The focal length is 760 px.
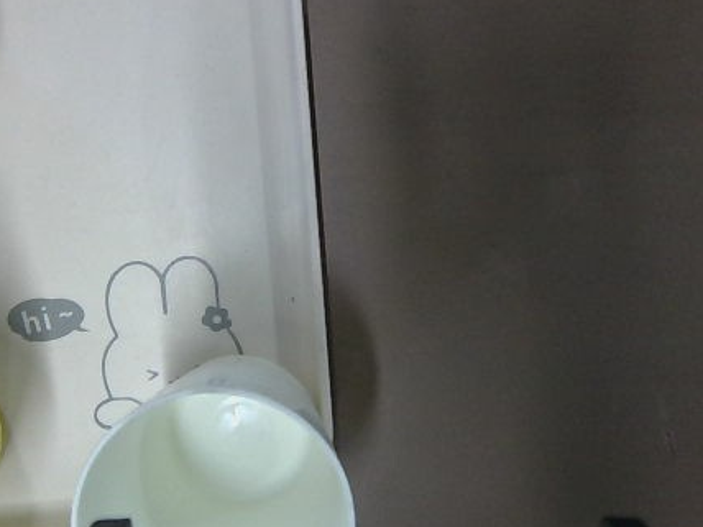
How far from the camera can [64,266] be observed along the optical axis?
0.279m

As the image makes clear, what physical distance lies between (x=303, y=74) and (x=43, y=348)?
140 mm

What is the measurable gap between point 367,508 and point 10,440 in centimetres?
13.9

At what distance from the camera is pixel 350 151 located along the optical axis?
0.281 metres

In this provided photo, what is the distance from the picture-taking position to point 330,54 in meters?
0.277

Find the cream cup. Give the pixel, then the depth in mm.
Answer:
(215, 513), 279 mm

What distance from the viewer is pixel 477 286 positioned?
11.39 inches

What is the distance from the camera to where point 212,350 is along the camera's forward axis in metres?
0.285

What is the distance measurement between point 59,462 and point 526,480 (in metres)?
0.180

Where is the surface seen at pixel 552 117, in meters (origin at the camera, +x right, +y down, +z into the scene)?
(0.074, -0.054, 0.283)

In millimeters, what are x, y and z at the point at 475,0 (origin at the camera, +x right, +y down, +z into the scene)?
(45, -95, 277)

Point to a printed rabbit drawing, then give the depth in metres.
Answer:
[160,316], 0.283 metres

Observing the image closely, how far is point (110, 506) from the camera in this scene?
226 millimetres

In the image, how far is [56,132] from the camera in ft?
0.895

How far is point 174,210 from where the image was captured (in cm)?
27.8

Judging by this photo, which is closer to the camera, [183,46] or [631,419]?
[183,46]

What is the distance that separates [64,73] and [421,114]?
0.427 ft
